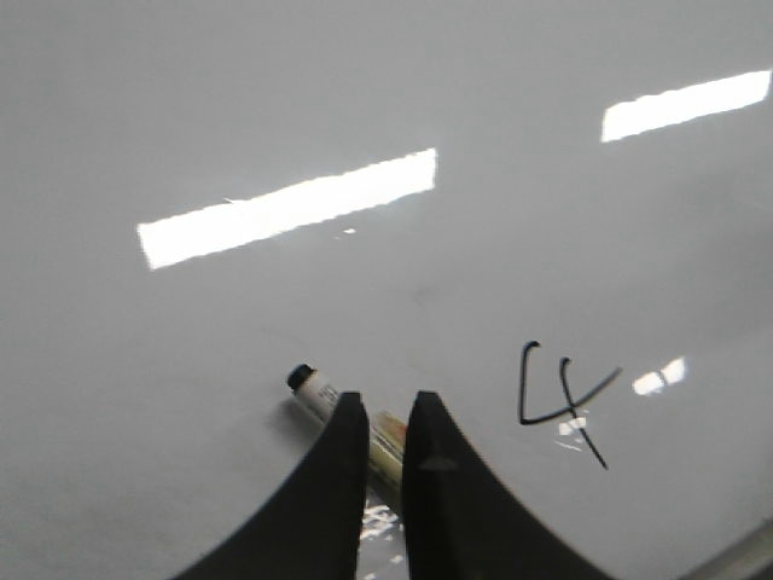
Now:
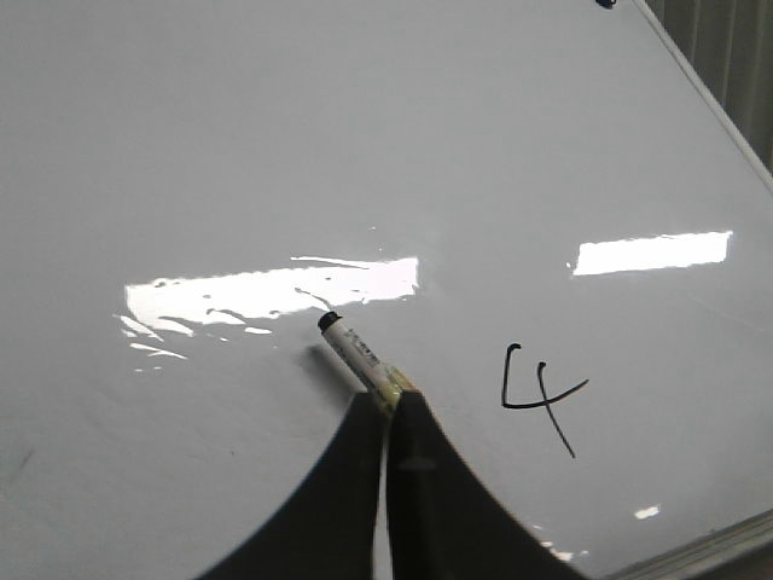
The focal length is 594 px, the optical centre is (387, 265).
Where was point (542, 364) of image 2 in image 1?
[566, 360]
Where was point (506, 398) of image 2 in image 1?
[524, 412]
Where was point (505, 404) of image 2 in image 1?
[523, 420]
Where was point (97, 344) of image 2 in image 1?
[27, 458]
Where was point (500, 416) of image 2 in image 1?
[518, 436]
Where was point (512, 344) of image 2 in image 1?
[528, 343]
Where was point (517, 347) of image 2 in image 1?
[535, 345]
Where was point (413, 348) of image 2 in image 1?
[408, 374]
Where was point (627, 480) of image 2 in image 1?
[668, 482]
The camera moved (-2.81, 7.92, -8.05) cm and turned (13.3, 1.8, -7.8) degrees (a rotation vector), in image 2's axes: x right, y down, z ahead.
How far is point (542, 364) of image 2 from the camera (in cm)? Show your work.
In image 1: (566, 360)
Lens distortion: small
Corrected for the turn = (566, 360) rotated by (-13.3, -1.8, 7.8) degrees = (533, 532)
Parallax in y = 532 - 364 = 168 px
Pixels from centre = 532 - 265 = 267 px
Depth = (focal length * move down - pixels from centre * move ahead) / parallax = (594 * 7.92 - 267 * (-8.05)) / 168 = (4704.48 - (-2149.35)) / 168 = 6853.83 / 168 = 40.8 cm
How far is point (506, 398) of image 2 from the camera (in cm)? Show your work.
In image 1: (524, 412)
Lens distortion: small
Corrected for the turn = (524, 412) rotated by (-13.3, -1.8, 7.8) degrees = (483, 587)
Parallax in y = 587 - 398 = 189 px
Pixels from centre = 587 - 265 = 322 px
Depth = (focal length * move down - pixels from centre * move ahead) / parallax = (594 * 7.92 - 322 * (-8.05)) / 189 = (4704.48 - (-2592.1)) / 189 = 7296.58 / 189 = 38.6 cm
